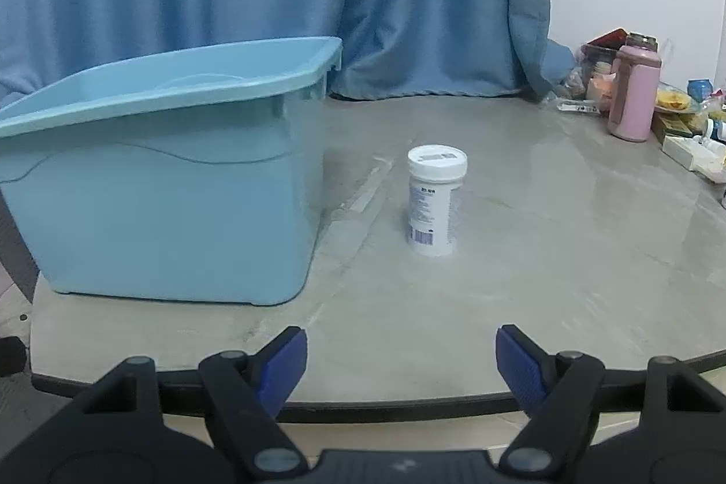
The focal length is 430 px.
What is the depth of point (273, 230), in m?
0.277
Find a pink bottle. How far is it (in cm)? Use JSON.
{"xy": [637, 67], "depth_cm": 60.8}
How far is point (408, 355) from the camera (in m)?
0.280
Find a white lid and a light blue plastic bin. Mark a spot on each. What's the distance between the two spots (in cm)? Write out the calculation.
White lid: pixel (438, 163), depth ~ 33.9 cm
Light blue plastic bin: pixel (166, 174), depth ~ 24.0 cm
Difference in the image plane ~ 17.7 cm
Depth difference = 33.9 - 24.0 = 9.9 cm
Straight-line distance = sqrt(difference in the image plane**2 + depth difference**2) = sqrt(17.7**2 + 9.9**2) = 20.3 cm
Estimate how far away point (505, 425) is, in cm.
24.4
